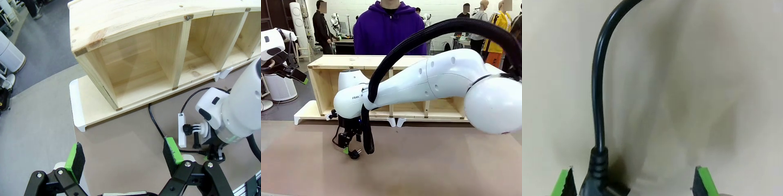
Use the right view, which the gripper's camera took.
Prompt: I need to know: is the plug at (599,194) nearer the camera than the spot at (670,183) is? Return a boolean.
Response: true

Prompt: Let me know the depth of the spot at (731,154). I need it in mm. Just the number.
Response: 162

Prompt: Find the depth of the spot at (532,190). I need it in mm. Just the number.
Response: 183

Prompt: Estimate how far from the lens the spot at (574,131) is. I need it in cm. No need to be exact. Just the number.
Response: 16

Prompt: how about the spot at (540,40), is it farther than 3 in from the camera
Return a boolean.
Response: true

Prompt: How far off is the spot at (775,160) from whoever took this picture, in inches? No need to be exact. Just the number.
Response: 6

